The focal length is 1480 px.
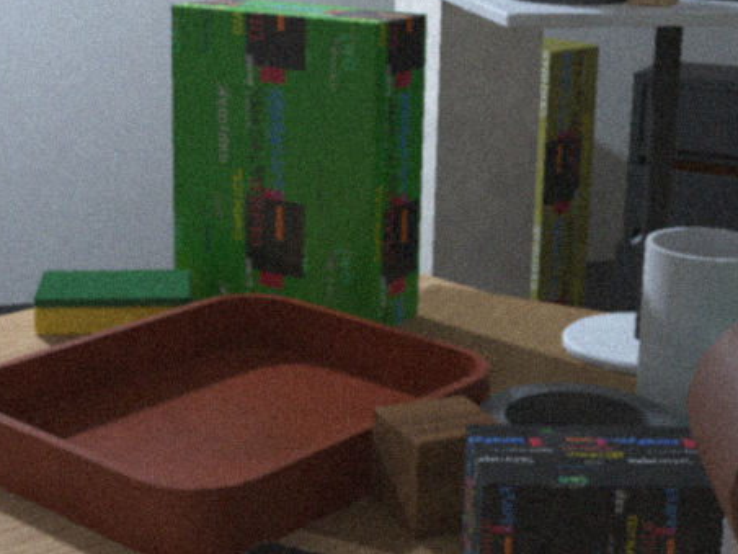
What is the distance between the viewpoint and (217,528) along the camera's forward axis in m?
0.671

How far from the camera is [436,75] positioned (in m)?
2.506

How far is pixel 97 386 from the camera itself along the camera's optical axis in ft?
2.832

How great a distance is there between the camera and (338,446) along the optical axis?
72.0cm

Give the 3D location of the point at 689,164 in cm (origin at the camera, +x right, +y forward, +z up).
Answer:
(56.5, 264.1, 19.9)

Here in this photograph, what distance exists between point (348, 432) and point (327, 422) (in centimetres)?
9.9

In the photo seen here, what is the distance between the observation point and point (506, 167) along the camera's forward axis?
2.685 m

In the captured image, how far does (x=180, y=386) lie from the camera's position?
876 mm

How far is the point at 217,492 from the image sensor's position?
2.185 feet

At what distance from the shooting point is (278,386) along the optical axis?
880 mm

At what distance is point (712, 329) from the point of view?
0.799 m

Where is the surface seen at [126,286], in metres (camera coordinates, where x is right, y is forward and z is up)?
(-0.162, 0.987, -0.007)

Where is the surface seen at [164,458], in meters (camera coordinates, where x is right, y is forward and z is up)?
(-0.107, 0.776, -0.095)
